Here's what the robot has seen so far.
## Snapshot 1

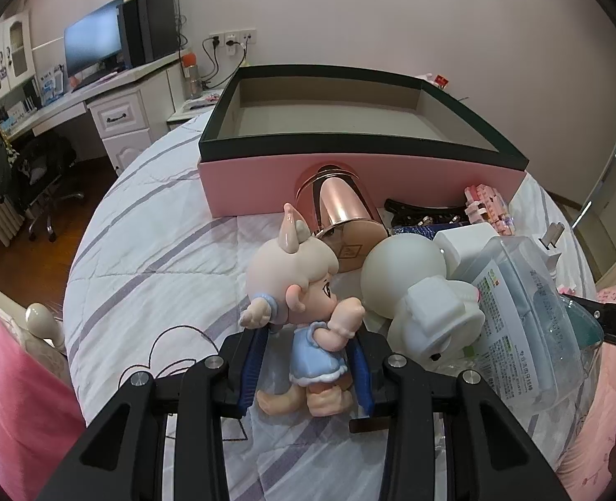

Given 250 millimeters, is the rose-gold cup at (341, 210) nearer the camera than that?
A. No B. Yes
B
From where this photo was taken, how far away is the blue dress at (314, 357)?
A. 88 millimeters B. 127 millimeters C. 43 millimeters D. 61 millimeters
A
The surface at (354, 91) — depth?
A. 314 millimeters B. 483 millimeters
A
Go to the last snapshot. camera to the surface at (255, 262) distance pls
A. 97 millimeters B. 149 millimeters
A
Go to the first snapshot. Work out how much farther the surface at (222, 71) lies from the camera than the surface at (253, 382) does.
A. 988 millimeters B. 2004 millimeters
A
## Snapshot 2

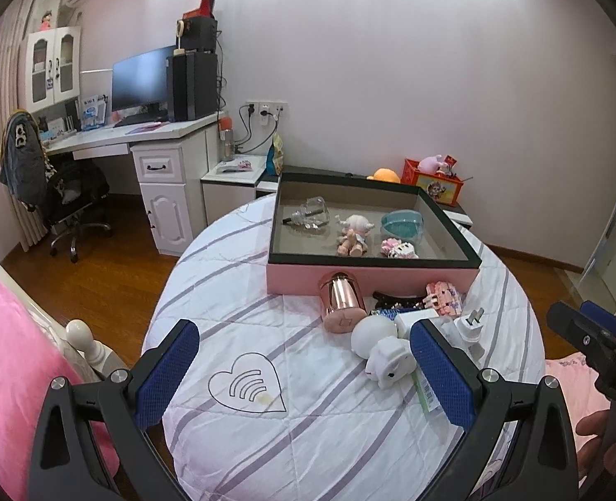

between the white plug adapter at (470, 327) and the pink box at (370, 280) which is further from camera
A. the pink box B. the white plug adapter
A
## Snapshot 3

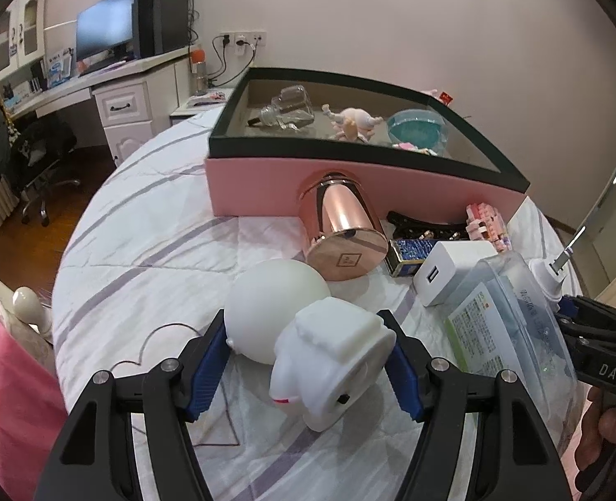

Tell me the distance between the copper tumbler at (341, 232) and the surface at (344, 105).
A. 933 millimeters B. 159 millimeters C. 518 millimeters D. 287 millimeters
D
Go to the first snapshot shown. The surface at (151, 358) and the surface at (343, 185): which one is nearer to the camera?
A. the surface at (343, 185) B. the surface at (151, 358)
B
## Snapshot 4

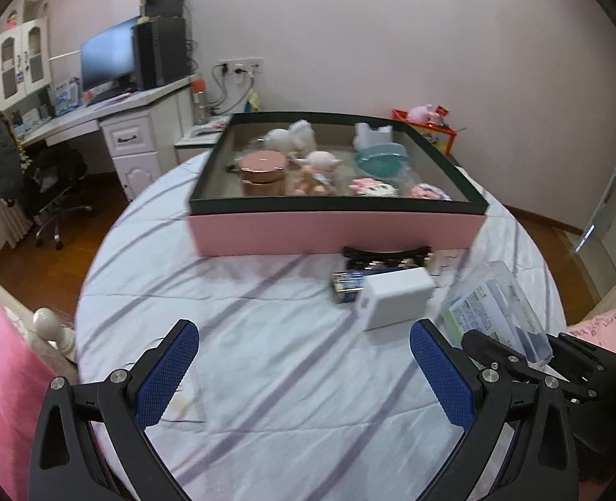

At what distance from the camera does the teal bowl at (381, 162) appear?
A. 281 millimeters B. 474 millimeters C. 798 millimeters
A
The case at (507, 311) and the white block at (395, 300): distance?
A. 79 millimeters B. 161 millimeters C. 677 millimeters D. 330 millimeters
A
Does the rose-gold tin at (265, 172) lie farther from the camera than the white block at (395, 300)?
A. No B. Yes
B
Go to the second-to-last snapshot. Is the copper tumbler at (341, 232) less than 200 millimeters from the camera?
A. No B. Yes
B
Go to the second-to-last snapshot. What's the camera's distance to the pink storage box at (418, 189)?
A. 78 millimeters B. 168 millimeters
B
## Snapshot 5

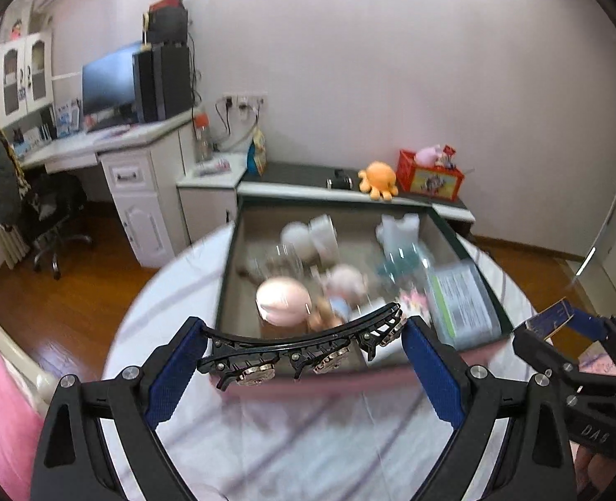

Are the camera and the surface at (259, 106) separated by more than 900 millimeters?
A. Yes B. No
A
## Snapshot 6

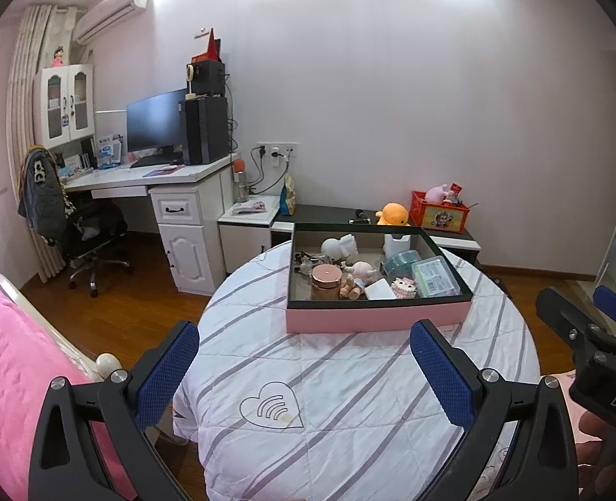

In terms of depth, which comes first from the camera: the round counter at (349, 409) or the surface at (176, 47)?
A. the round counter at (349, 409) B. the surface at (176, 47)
A
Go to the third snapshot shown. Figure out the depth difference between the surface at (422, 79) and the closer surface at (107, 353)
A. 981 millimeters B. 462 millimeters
A
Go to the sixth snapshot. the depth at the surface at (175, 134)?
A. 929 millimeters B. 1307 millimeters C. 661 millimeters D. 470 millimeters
B
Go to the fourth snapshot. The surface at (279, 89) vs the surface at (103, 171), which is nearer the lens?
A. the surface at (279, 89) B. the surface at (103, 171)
A
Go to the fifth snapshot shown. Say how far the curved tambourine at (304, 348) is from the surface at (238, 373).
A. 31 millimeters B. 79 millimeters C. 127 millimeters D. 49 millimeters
A
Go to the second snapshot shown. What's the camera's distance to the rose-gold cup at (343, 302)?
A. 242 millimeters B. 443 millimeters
A
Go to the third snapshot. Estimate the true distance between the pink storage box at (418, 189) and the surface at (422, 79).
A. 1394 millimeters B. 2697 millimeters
A
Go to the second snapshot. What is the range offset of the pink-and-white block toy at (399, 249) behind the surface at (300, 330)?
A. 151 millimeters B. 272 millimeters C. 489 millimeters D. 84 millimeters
D
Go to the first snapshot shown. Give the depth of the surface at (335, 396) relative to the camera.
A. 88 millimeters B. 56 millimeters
A
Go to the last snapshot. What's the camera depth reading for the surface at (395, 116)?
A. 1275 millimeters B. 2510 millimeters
A
